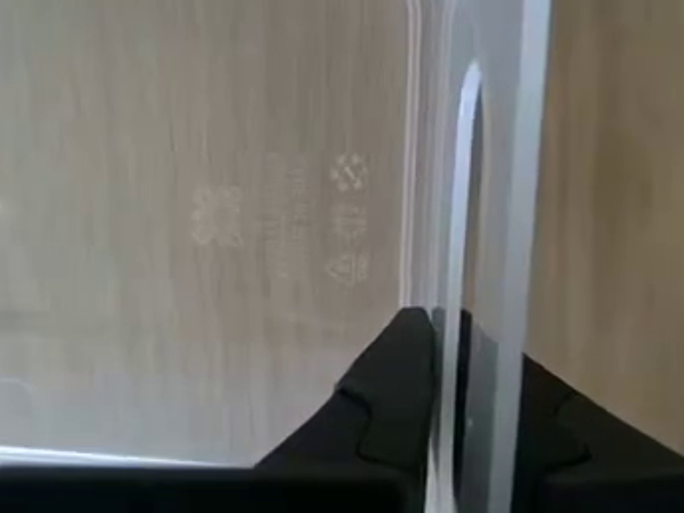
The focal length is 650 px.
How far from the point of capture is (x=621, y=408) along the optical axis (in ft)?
0.61

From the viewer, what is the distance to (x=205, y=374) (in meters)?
0.19

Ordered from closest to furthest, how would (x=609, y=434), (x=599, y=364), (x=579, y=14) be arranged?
(x=609, y=434), (x=579, y=14), (x=599, y=364)

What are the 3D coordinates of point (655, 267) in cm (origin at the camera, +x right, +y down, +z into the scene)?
(8.7, 0.3, 17.3)

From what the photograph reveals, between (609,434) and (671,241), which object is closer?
(609,434)

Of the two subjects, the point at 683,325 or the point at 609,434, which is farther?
the point at 683,325

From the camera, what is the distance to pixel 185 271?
7.39 inches

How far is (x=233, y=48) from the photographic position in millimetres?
169

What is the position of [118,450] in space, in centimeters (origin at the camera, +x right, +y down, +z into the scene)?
(-6.6, 5.7, 19.6)

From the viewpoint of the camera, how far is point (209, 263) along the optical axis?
7.32 inches

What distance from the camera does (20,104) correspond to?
18.1 centimetres

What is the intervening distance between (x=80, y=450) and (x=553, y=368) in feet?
0.46

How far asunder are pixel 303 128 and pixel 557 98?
68 millimetres

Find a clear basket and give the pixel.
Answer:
(84, 164)

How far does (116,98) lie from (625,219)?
142 millimetres

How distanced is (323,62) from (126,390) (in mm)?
111

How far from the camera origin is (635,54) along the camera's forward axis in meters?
0.16

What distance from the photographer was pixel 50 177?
0.614 feet
